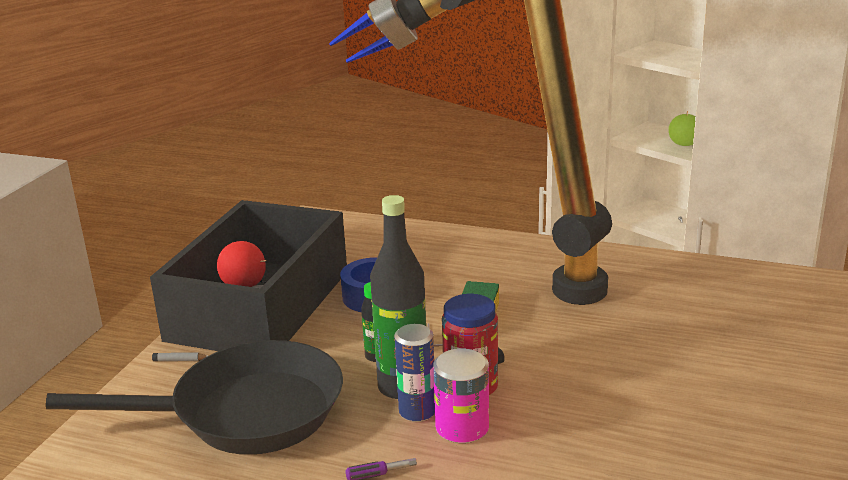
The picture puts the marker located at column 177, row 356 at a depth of 153 cm.
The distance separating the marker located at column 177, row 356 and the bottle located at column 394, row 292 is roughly 40 cm.
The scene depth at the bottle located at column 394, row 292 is 135 cm.
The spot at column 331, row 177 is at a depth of 412 cm.
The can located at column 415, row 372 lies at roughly 134 cm from the camera.
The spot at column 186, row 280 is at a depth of 152 cm.
